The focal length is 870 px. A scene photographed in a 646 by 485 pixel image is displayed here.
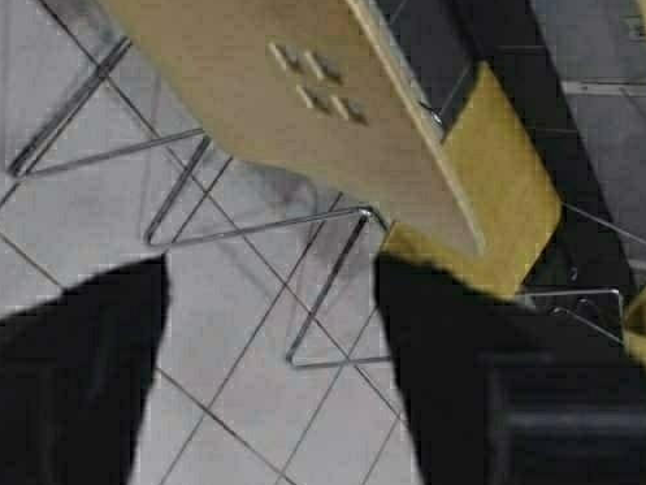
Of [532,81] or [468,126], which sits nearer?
[468,126]

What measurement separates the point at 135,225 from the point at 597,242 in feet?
4.176

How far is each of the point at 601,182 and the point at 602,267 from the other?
28.1 cm

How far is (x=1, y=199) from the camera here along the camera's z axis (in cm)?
118.9

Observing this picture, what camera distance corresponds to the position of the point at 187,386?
1.511 metres

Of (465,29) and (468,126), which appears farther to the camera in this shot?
(465,29)

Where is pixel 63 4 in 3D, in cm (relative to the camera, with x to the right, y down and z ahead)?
(-36.8, -33.7, 120.7)

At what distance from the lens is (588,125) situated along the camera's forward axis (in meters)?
1.929

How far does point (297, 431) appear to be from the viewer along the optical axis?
1732 millimetres

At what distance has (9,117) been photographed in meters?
1.176

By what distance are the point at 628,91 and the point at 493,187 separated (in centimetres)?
67.9

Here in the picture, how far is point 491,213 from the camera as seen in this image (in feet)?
4.289

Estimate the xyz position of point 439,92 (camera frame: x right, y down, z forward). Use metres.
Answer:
(0.253, -0.324, 1.880)

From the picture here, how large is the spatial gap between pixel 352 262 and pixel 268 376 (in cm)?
30.0

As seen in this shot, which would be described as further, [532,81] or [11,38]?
[532,81]

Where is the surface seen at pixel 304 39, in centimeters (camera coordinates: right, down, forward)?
(-1.2, -12.9, 54.9)

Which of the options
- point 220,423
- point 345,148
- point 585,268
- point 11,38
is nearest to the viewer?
point 345,148

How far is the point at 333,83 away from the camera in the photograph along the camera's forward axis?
0.571 meters

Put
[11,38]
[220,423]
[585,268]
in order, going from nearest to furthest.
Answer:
[11,38]
[220,423]
[585,268]

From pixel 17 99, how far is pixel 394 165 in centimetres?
75.3

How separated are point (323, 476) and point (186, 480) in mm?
371

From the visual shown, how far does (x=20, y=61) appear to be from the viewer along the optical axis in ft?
3.851

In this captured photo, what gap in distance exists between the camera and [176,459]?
1521mm
